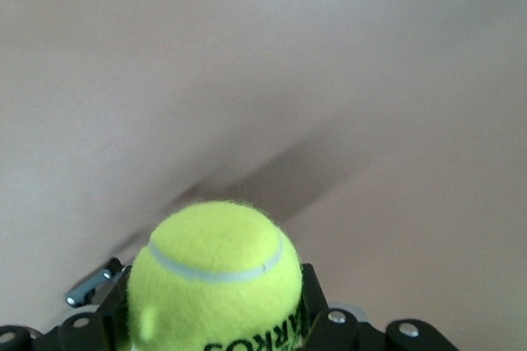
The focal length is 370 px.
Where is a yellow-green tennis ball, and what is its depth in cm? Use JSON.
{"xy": [214, 283], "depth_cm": 11.5}
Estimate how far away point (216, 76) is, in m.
0.447
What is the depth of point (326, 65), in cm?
43.6
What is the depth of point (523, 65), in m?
0.423
